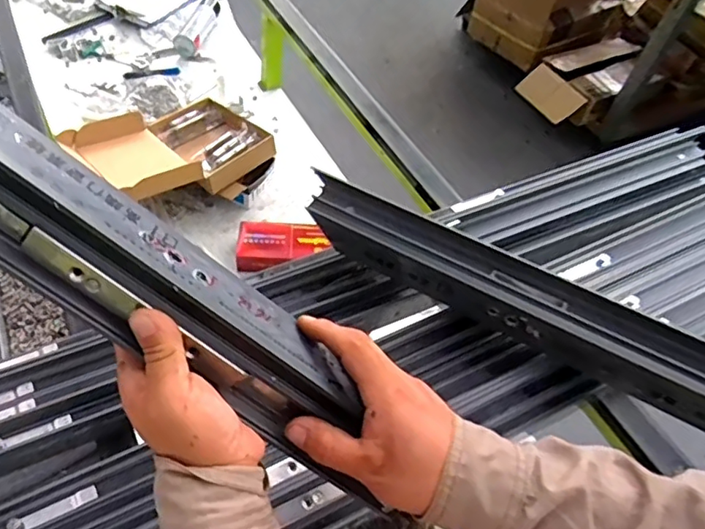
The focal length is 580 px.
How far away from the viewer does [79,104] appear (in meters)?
1.282

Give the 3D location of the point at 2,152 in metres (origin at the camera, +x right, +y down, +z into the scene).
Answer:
(-0.199, -0.064, 0.301)

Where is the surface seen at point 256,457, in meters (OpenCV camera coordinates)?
(-0.063, 0.124, 0.370)

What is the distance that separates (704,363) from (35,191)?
63.4cm

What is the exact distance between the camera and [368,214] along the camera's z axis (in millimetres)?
713

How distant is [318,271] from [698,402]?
41.6cm

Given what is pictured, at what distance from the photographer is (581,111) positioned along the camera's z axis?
2236 mm

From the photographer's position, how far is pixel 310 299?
75.8 cm

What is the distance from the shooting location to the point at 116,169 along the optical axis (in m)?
1.066

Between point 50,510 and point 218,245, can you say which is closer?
point 50,510

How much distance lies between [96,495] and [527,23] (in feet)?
7.652

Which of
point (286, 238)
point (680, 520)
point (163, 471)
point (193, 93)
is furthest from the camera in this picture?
point (193, 93)

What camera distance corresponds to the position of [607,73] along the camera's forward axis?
2.295m

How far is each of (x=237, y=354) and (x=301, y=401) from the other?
0.057 m

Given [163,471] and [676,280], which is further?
[676,280]

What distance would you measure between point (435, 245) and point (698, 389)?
0.930 feet

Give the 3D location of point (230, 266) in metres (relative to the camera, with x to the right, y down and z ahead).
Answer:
(-0.240, 0.004, 1.103)

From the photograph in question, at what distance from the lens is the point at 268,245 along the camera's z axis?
108.8cm

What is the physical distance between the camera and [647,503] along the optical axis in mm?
382

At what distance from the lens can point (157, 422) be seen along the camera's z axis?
330 millimetres

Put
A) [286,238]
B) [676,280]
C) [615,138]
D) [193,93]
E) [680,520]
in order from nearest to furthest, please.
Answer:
[680,520] → [676,280] → [286,238] → [193,93] → [615,138]

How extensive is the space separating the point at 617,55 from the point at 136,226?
7.917 ft
